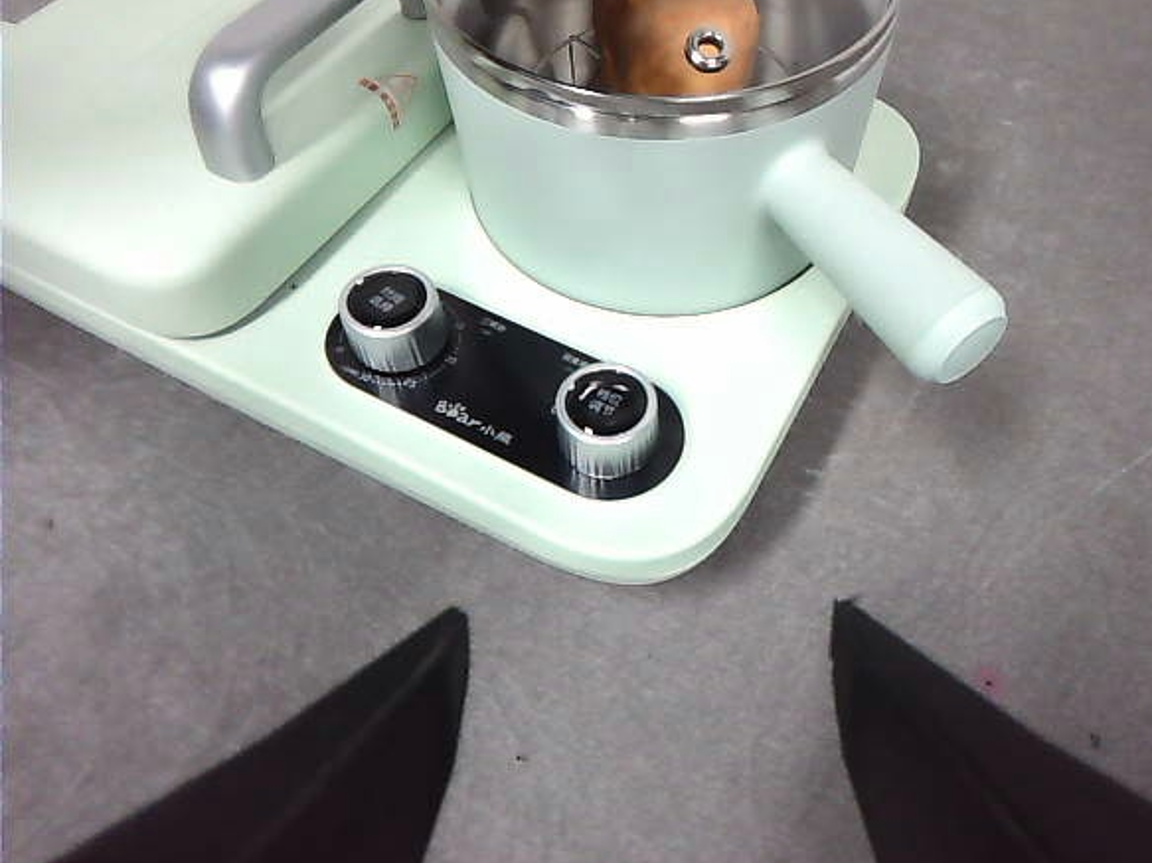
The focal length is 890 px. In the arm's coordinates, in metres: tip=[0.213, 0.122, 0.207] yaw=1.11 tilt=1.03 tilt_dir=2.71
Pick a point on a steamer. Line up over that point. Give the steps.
Steamer: at (655, 188)
Spot straight below the gripper: below the picture
Error right in the picture ≈ -0.003 m
Error up in the picture ≈ 0.175 m
Picture right, in the arm's axes = (cos(yaw), sin(yaw)) = (cos(1.11), sin(1.11)) = (0.445, 0.896)
Picture up, in the arm's axes = (-sin(yaw), cos(yaw)) = (-0.896, 0.445)
Move = error right × picture right + error up × picture up = -0.003 × (0.445, 0.896) + 0.175 × (-0.896, 0.445) = (-0.158, 0.075) m
Target = tip + move = (0.213, 0.122) + (-0.158, 0.075) = (0.055, 0.197) m
Distance to move = √((-0.158)² + 0.075²) = 0.175 m
Lined up to begin with (within 0.02 m)? 0.175 ≥ 0.02, so no
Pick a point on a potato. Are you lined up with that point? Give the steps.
Potato: at (670, 24)
Spot straight below the gripper: below the picture
Error right in the picture ≈ 0.003 m
Error up in the picture ≈ 0.228 m
Picture right, in the arm's axes = (cos(yaw), sin(yaw)) = (cos(1.11), sin(1.11)) = (0.445, 0.896)
Picture up, in the arm's axes = (-sin(yaw), cos(yaw)) = (-0.896, 0.445)
Move = error right × picture right + error up × picture up = 0.003 × (0.445, 0.896) + 0.228 × (-0.896, 0.445) = (-0.203, 0.104) m
Target = tip + move = (0.213, 0.122) + (-0.203, 0.104) = (0.010, 0.226) m
Distance to move = √((-0.203)² + 0.104²) = 0.228 m
Lined up (within 0.02 m)? 0.228 ≥ 0.02, so no
